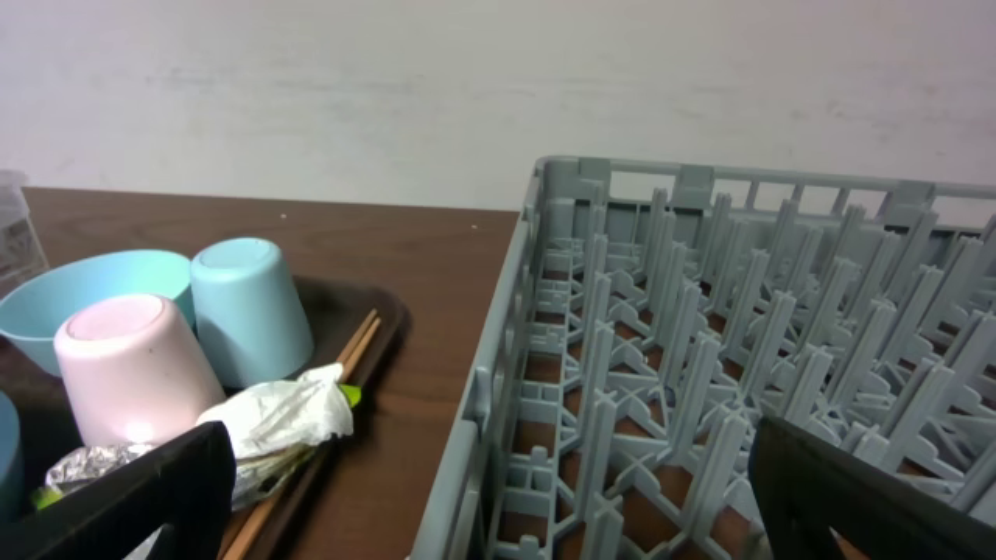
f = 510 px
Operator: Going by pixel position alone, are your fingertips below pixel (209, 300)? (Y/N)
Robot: Y
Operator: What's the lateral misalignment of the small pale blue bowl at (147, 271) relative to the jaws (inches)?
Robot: 10.9 inches left
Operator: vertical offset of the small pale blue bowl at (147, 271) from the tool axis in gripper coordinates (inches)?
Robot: 3.5 inches down
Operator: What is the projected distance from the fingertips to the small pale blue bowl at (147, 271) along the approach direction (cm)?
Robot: 29.1 centimeters
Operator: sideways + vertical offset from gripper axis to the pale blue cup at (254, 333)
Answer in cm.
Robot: 15.8 centimeters left and 9.9 centimeters down
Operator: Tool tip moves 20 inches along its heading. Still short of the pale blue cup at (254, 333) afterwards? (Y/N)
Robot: N
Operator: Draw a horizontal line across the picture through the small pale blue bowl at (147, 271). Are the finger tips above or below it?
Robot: below
